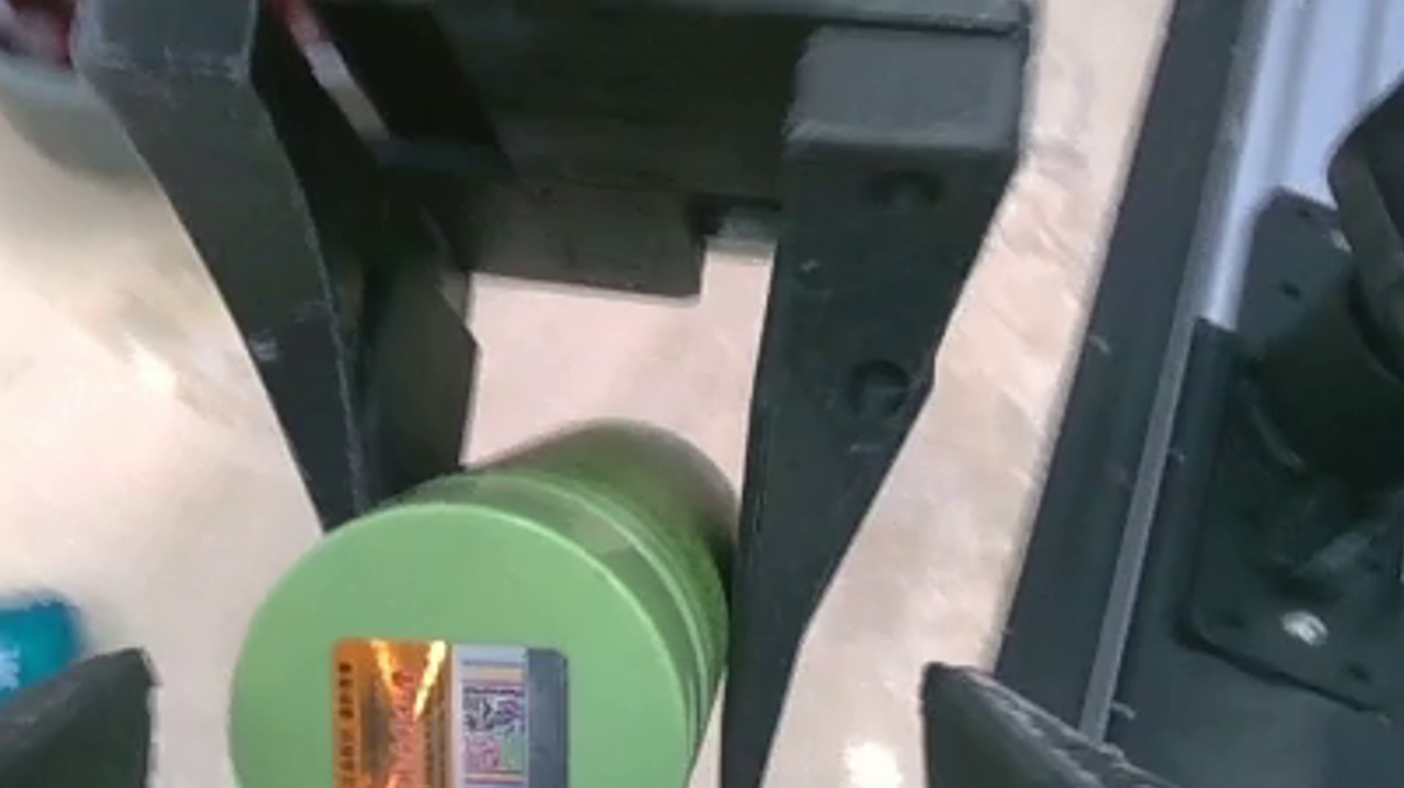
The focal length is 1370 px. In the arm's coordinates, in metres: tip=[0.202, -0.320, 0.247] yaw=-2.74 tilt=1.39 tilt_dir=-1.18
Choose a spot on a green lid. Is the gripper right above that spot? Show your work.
Green lid: at (470, 698)
Spot straight below the gripper: (531, 698)
Offset right in the image ~ -0.006 m
Offset up in the image ~ -0.002 m
Image right, in the arm's axes = (cos(yaw), sin(yaw)) = (cos(-2.74), sin(-2.74)) = (-0.920, -0.391)
Image up, in the arm's axes = (-sin(yaw), cos(yaw)) = (0.391, -0.920)
Move = offset right * image right + offset up * image up = -0.006 * (-0.920, -0.391) + (-0.002) * (0.391, -0.920) = (0.005, 0.004) m
Target = tip + move = (0.202, -0.320) + (0.005, 0.004) = (0.207, -0.316) m
Length of the move = sqrt(0.005**2 + 0.004**2) = 0.006 m
Lined up (within 0.02 m)? 0.006 < 0.02, so yes
